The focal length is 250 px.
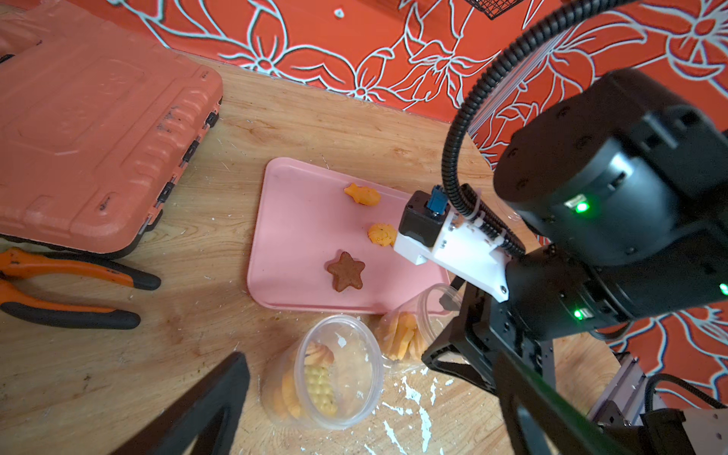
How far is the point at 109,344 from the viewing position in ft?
0.699

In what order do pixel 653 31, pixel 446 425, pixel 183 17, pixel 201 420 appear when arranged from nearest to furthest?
pixel 201 420
pixel 446 425
pixel 183 17
pixel 653 31

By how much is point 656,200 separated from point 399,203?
1.294 feet

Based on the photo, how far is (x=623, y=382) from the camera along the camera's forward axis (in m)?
0.525

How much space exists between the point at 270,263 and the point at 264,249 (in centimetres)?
1.9

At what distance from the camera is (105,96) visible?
0.264 meters

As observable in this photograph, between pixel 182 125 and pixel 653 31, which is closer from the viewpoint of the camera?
pixel 182 125

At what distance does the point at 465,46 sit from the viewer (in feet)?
2.145

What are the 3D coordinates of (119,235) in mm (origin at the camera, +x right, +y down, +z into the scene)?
(-211, 12, 215)

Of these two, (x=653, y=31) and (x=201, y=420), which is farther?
(x=653, y=31)

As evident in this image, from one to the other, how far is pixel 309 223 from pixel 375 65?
1.423 feet

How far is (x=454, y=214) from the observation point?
0.183 m

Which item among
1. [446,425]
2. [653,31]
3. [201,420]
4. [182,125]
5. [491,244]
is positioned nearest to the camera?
[201,420]

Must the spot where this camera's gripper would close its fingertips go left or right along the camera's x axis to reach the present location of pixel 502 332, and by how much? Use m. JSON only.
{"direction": "right", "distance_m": 0.089}

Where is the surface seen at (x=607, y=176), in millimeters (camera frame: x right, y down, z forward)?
(91, -15, 97)

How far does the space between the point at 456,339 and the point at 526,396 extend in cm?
11.9

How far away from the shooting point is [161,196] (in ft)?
0.849

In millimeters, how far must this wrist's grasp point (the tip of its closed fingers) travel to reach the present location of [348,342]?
123

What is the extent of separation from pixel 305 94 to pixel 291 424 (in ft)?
1.704

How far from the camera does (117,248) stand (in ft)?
0.723

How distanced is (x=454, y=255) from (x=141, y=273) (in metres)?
0.281

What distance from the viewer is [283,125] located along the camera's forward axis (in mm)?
451

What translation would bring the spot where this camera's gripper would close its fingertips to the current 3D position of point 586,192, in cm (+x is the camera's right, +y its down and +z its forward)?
(8.7, -6.1, 0.6)

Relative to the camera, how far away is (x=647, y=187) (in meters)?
0.098

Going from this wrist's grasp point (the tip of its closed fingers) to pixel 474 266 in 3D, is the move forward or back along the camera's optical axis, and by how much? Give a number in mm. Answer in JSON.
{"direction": "forward", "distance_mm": 87}

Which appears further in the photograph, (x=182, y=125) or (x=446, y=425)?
(x=446, y=425)

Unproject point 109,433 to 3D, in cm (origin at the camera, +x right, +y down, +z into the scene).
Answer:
(-19.4, 14.9, 19.0)
